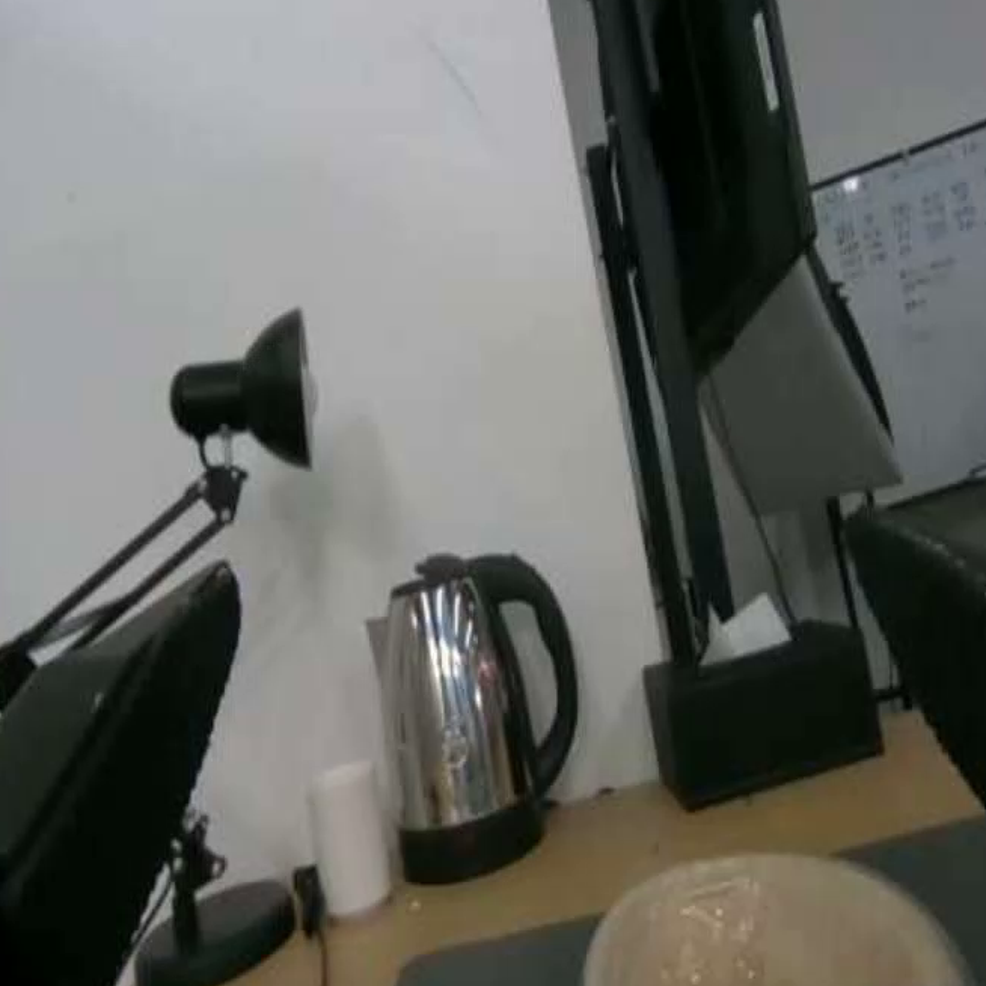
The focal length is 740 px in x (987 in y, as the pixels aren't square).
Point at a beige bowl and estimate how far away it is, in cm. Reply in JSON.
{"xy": [736, 930], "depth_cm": 38.4}
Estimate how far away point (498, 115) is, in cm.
86.2
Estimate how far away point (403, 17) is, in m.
0.88
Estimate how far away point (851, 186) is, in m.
2.51
